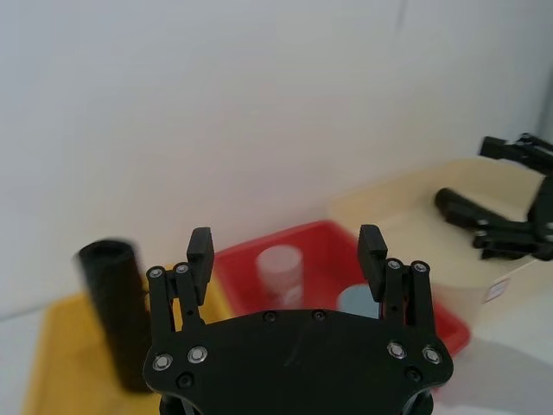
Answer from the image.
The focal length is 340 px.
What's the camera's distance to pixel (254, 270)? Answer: 43.3 cm.
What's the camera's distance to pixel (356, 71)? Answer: 48.8 cm.
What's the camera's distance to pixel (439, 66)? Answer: 53.8 cm.
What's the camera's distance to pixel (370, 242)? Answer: 16.2 cm.
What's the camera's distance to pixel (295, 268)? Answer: 36.1 cm.
